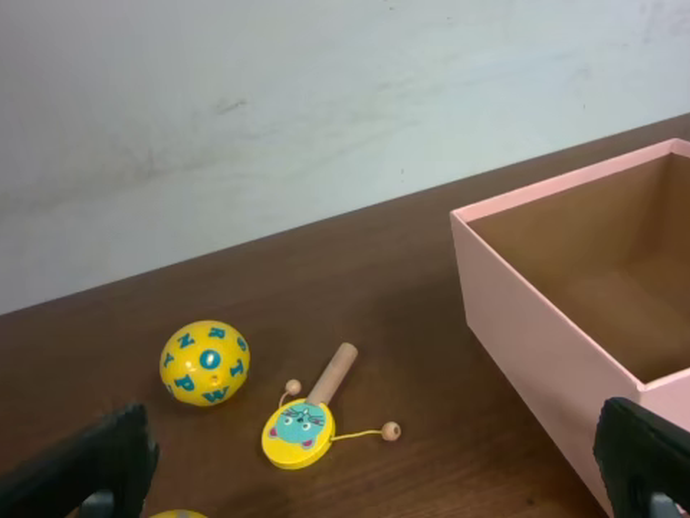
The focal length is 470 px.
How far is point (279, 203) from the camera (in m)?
0.604
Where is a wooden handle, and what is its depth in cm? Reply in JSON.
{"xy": [335, 373], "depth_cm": 34.6}
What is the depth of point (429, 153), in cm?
61.5
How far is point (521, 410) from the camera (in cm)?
29.7
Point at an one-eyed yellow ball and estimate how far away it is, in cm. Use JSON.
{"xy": [207, 351], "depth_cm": 33.1}
